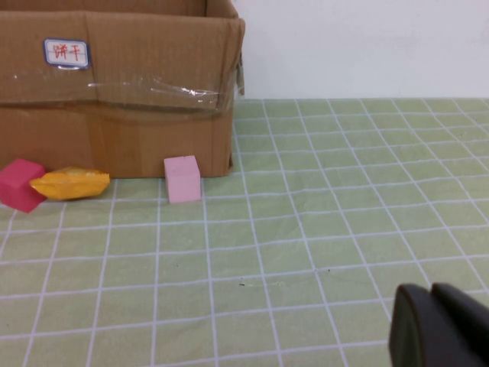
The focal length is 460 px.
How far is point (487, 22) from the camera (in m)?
0.688
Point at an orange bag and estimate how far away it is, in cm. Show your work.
Location: (72, 183)
Edge pixels: (68, 168), (72, 199)
Size in pixels = sqrt((72 - 68)**2 + (199 - 168)**2) = 31 px
True size ~ 3.6 cm
Distance = focal length * true size / size in pixels = 460 * 3.6 / 31 = 53.4 cm
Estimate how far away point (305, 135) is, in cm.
65.5
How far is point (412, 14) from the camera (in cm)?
66.8
